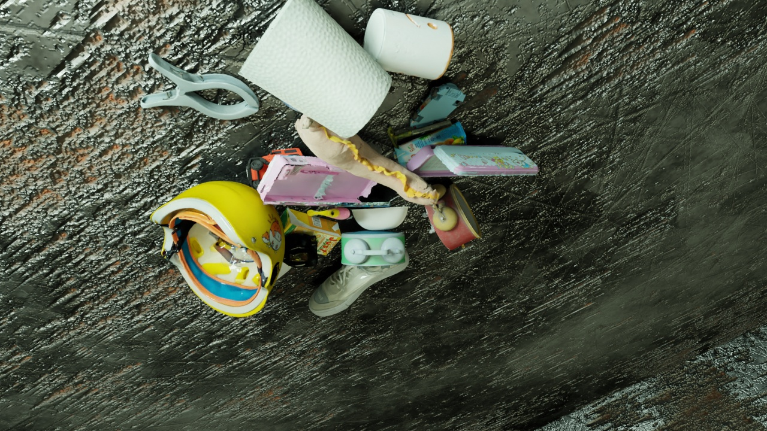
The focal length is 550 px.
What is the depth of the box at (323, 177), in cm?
90.6
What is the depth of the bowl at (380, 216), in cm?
102.7
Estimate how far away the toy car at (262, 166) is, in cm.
90.6
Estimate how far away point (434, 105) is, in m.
0.90
